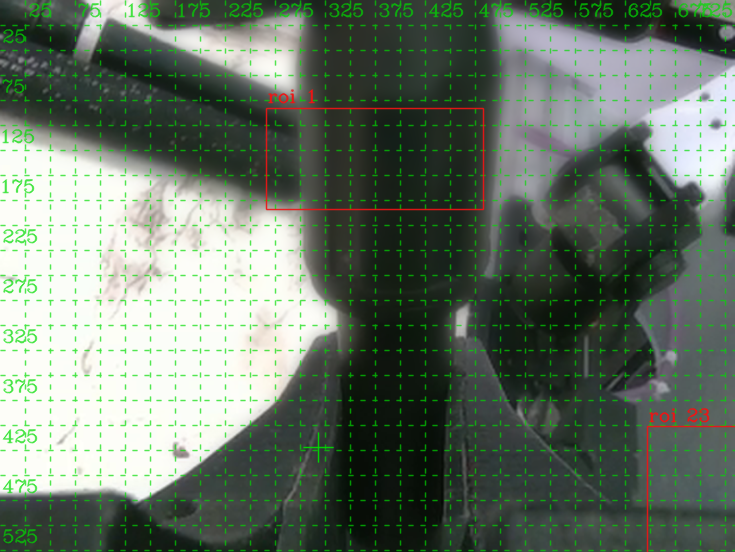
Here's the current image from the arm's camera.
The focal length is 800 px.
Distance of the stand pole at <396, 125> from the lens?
0.087 m

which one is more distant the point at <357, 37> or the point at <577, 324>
the point at <577, 324>

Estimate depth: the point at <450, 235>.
0.097 m

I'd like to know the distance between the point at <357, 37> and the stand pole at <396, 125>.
0.010 m

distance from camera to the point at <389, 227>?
0.094 m

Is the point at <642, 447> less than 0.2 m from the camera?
no

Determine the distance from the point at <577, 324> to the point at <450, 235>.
0.434 m

